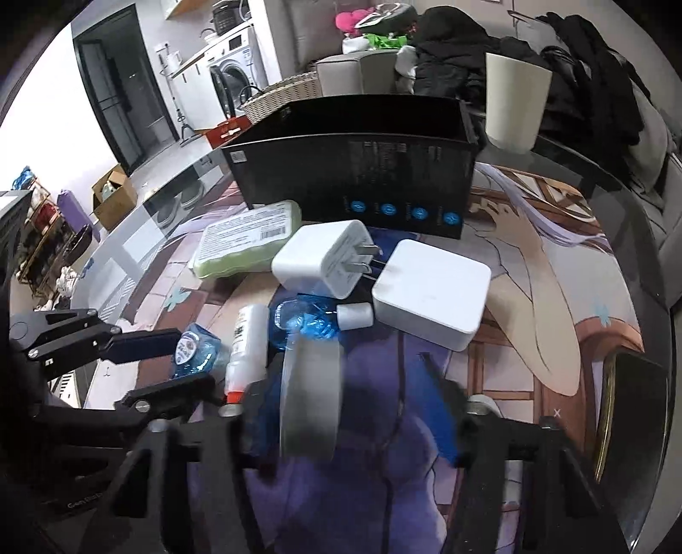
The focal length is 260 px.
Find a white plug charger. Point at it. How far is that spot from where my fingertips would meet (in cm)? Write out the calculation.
Where the fingertips would meet: pixel (355, 367), depth ≈ 12.9 cm
White plug charger: pixel (327, 260), depth ≈ 12.5 cm
Forward = object depth - fingertip depth = 12.5 - 12.9 = -0.4 cm
Right of the fingertips ≈ -1.3 cm
Down from the fingertips ≈ -5.3 cm
Distance = √(forward² + right² + down²) = √((-0.4)² + (-1.3)² + (-5.3)²) = 5.5 cm
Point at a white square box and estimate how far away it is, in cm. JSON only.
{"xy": [430, 294], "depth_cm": 12.6}
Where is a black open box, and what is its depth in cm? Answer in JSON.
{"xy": [354, 170], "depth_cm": 15.3}
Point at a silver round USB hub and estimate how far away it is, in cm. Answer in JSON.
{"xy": [310, 396], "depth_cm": 8.9}
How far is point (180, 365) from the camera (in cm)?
12.4
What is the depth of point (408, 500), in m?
0.09
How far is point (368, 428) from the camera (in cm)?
11.6
